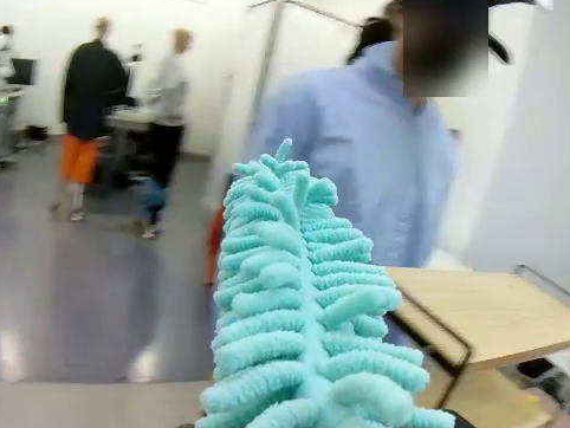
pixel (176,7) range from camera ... 4.874 metres
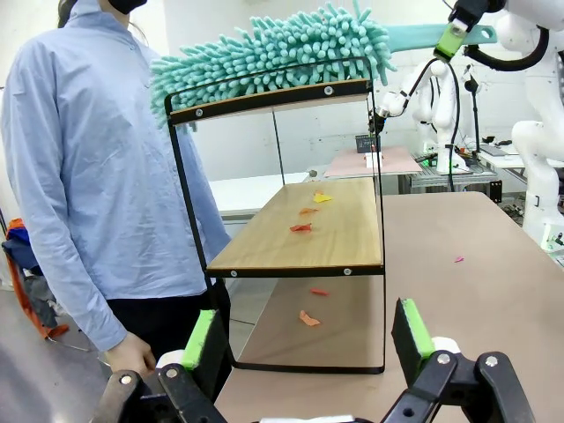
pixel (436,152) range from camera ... 2.143 metres
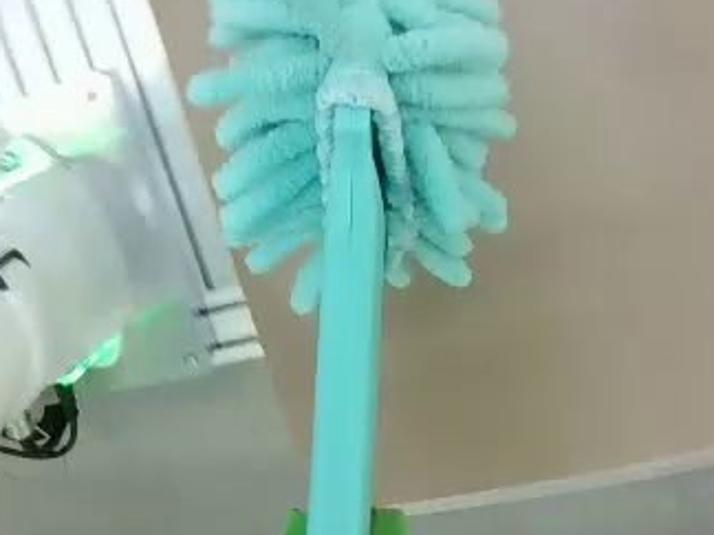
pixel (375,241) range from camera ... 0.134 metres
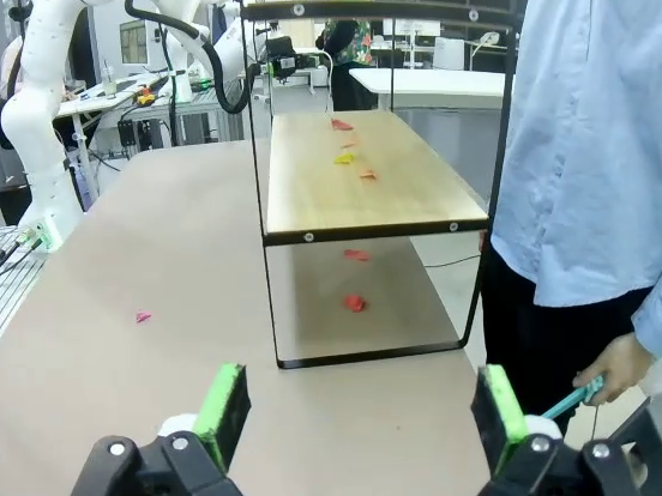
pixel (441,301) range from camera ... 0.505 metres
